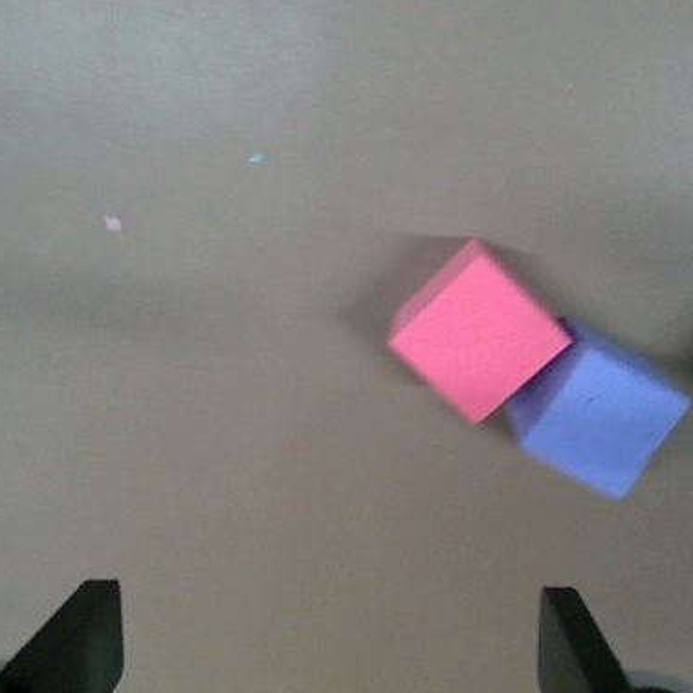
**Question:** Going straight to the red block at pixel (x=479, y=327) from the purple block at pixel (x=594, y=409), does the wrist move toward the image's left or right side?
**Answer:** left

**Question:** In the camera's view, should the gripper head left or right to get from the purple block at pixel (x=594, y=409) to the red block at pixel (x=479, y=327)?
**Answer:** left

